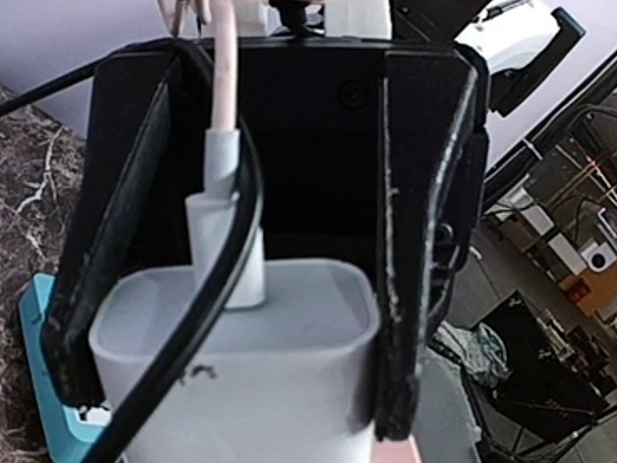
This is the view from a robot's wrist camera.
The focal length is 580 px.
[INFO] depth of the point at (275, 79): 12.5 cm
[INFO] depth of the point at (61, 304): 8.0 cm
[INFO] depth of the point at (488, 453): 82.4 cm
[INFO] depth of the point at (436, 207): 9.1 cm
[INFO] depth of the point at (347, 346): 7.5 cm
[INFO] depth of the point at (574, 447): 341.0 cm
